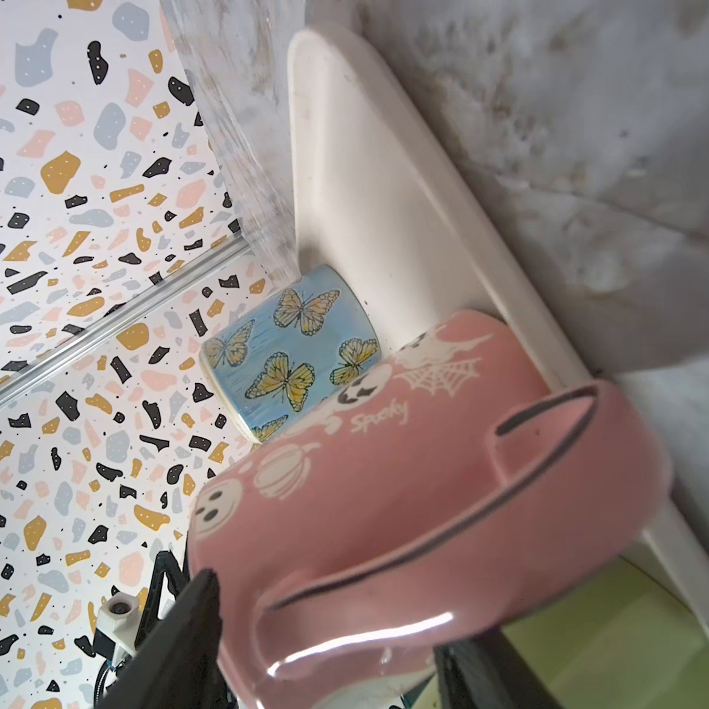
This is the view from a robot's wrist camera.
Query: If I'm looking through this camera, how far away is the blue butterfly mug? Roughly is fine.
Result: 28 centimetres
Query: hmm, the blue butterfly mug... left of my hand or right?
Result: Left
